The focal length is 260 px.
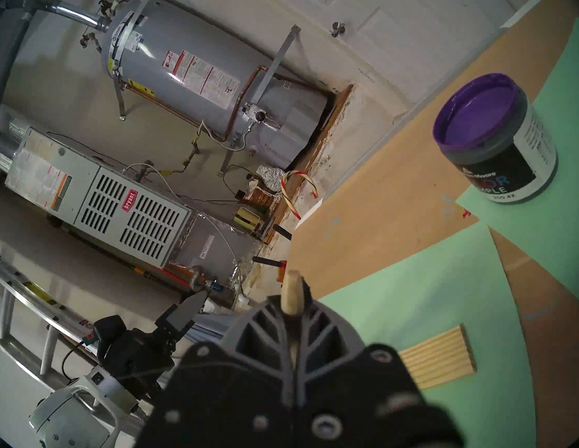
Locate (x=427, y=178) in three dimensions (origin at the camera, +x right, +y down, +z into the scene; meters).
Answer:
(0.161, -0.054, 0.285)

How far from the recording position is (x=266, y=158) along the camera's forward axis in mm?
1734

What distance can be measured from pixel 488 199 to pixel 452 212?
35 mm

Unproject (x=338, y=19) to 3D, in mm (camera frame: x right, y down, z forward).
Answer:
(247, -1035, 1166)

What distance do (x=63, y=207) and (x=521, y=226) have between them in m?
1.647

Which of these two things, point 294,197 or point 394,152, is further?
point 294,197

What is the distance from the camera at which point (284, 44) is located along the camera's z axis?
1.369 meters

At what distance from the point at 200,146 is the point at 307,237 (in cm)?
180.0

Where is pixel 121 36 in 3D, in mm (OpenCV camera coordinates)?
(-975, -1101, 1242)

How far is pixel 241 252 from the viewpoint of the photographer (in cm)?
157.8

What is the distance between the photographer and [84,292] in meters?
1.171

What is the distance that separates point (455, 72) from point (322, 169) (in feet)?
3.937

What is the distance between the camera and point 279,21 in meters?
1.332

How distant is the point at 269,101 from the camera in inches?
58.49

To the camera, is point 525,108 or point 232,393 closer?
point 232,393

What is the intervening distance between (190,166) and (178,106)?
52.5 cm

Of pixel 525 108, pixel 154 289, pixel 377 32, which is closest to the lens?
pixel 525 108

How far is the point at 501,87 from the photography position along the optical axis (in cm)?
15.0

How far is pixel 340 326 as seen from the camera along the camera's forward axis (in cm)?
9.2

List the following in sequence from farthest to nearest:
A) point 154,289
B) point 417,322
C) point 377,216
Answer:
point 154,289 → point 377,216 → point 417,322

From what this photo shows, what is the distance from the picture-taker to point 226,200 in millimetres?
2089

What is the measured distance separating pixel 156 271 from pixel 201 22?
166.0cm

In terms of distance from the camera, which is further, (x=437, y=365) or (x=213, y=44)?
(x=213, y=44)
